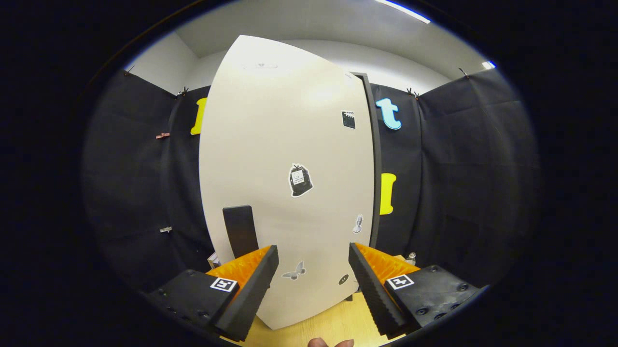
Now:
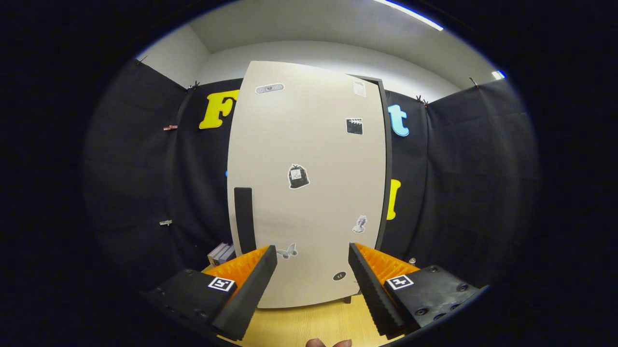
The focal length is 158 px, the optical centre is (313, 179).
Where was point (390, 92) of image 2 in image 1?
[379, 86]
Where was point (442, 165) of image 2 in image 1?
[437, 157]
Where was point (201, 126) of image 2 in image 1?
[192, 132]
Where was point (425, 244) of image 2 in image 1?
[425, 238]
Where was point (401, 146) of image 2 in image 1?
[393, 139]
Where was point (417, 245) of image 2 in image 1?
[417, 239]
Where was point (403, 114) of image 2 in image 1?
[394, 108]
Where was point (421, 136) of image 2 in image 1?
[414, 129]
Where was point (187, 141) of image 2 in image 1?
[180, 148]
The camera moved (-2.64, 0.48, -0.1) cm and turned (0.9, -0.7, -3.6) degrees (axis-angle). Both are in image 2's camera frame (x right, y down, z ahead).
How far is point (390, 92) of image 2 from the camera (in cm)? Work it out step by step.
In image 1: (379, 86)
Lens distortion: too large to triangulate
Estimated depth: about 95.9 cm
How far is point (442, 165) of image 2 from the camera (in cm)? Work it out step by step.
In image 1: (437, 157)
Lens distortion: too large to triangulate
Estimated depth: about 88.6 cm
